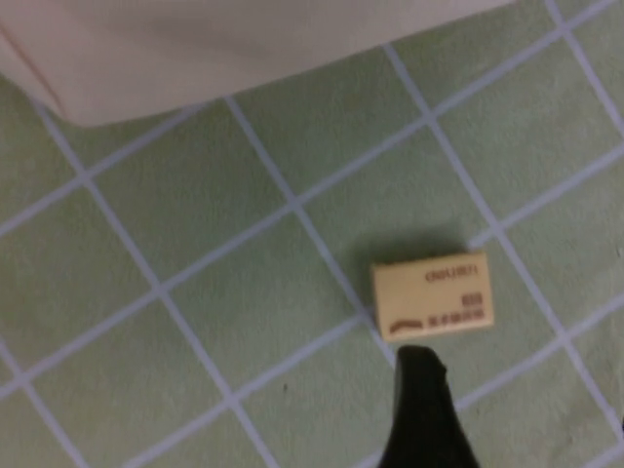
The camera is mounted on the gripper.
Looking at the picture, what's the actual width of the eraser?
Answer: 2.4 centimeters
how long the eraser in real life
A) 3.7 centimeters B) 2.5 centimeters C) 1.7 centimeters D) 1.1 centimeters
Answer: A
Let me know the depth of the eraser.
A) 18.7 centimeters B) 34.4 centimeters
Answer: A
